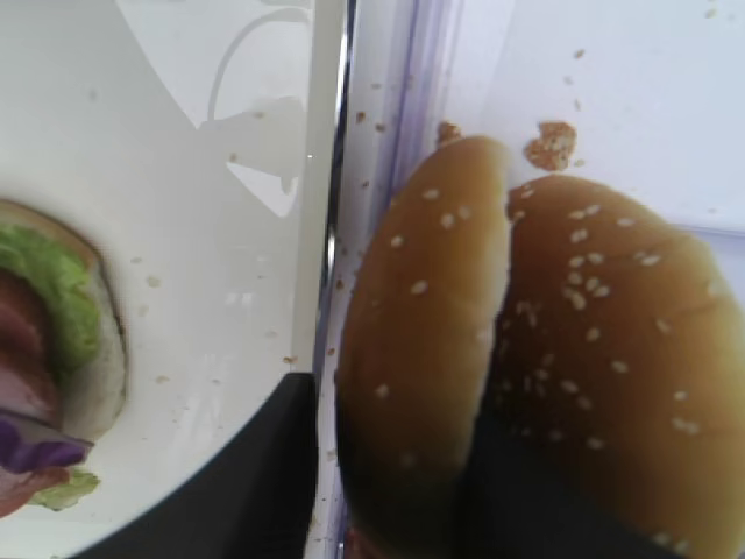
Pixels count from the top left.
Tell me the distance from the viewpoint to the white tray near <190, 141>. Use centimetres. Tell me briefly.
Looks like 15.8 centimetres.
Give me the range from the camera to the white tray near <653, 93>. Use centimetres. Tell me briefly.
Maybe 15.7 centimetres.
